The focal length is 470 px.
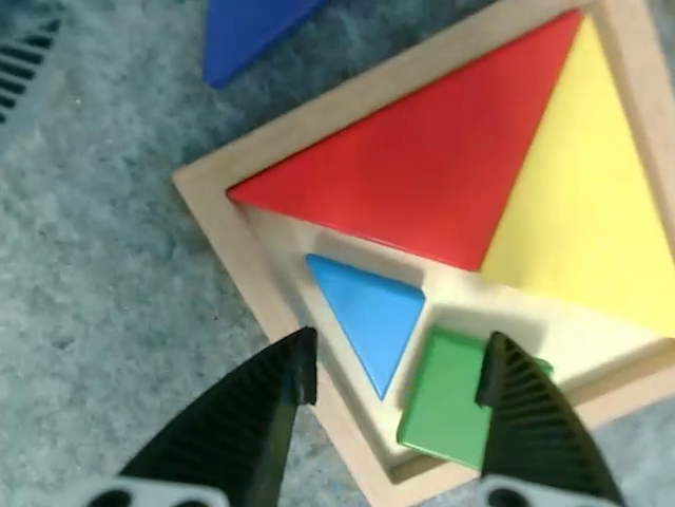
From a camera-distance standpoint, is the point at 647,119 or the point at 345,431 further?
the point at 345,431

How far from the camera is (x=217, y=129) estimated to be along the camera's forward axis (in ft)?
0.41

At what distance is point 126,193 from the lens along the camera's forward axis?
0.418 feet

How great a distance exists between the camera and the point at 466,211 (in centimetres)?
12.4

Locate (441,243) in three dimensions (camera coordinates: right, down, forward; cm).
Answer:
(2.4, -0.3, 12.6)

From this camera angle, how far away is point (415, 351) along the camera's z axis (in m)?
0.14

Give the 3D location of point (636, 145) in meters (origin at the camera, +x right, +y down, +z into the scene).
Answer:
(0.076, -0.029, 0.126)

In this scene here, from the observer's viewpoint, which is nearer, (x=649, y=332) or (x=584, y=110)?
(x=584, y=110)

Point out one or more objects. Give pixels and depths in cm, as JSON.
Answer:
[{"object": "wooden tray", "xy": [237, 265], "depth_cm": 12.8}]

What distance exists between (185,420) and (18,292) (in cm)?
8.0

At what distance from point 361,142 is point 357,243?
0.03 metres

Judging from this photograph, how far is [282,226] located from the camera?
0.13 metres

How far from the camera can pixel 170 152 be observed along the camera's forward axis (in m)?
0.12

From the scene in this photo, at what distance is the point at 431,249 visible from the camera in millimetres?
126

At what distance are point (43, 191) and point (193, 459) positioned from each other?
8.8cm

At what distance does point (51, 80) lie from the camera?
11.9cm

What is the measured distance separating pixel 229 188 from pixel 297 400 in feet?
0.18
